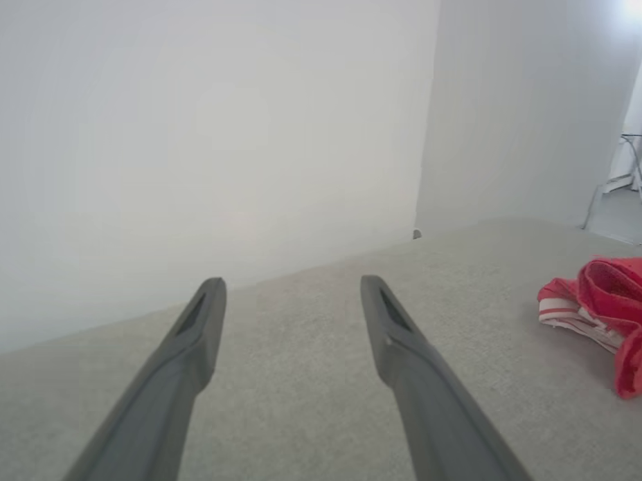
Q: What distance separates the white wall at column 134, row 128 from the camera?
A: I'd say 0.377 m.
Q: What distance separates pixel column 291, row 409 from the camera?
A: I'd say 0.217 m.
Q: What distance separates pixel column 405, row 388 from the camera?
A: I'd say 0.073 m.
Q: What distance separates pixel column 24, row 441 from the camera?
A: I'd say 0.194 m.
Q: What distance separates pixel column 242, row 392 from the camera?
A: I'd say 0.228 m.
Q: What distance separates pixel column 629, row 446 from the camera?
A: I'd say 0.194 m.
